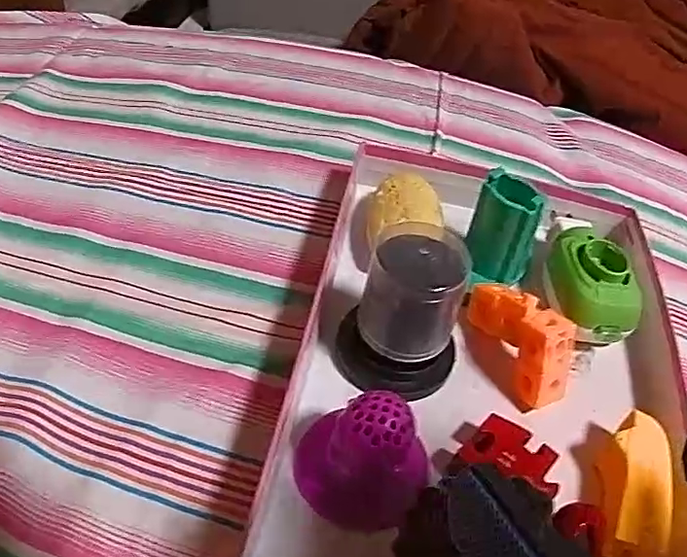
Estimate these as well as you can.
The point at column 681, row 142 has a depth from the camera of 484 mm.
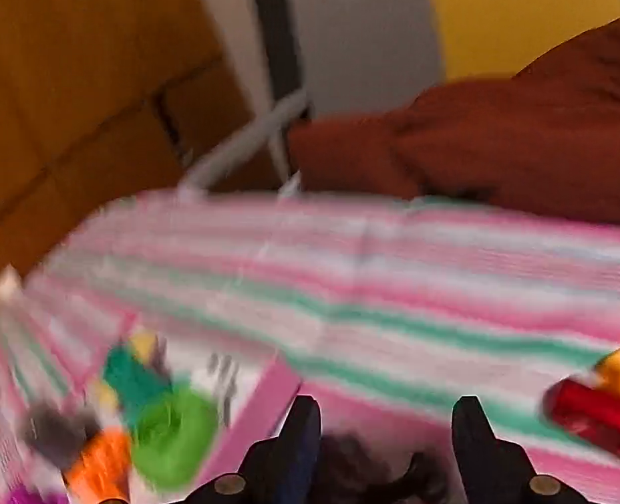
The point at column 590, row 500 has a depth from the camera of 119 mm.
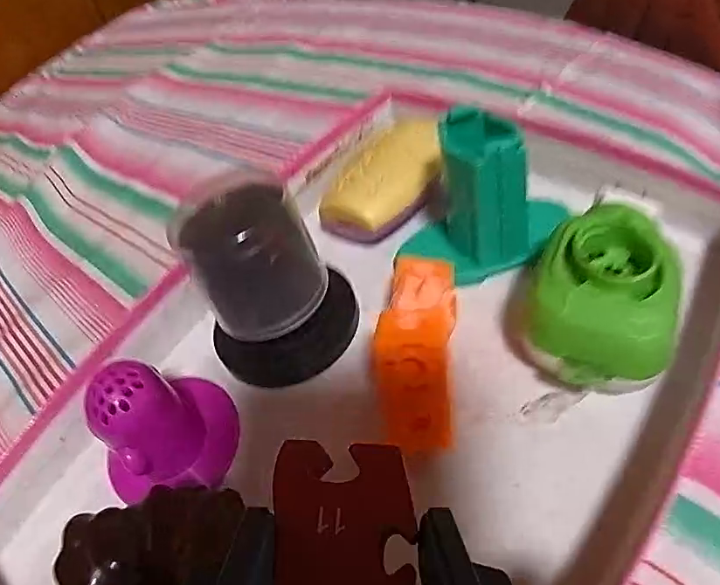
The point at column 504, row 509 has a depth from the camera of 145 mm.
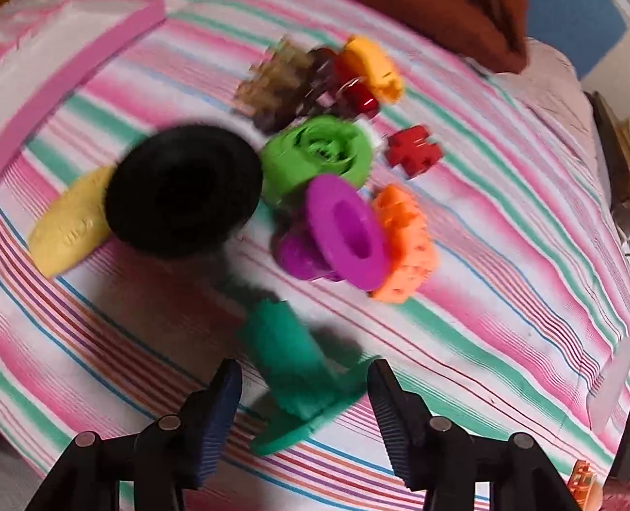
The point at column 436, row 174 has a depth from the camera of 205 mm.
